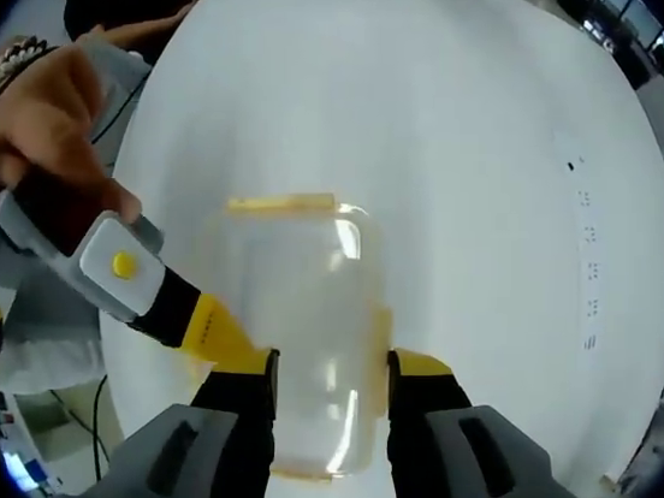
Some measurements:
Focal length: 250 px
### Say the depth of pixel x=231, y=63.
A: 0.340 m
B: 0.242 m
B

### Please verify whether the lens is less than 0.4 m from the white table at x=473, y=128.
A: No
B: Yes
B

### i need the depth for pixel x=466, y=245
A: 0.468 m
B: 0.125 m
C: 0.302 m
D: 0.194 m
D

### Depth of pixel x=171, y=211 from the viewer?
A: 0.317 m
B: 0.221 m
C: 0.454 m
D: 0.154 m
B

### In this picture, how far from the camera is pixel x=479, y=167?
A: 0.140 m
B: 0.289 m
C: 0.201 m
C

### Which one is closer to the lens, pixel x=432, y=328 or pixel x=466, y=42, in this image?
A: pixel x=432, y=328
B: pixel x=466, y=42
A

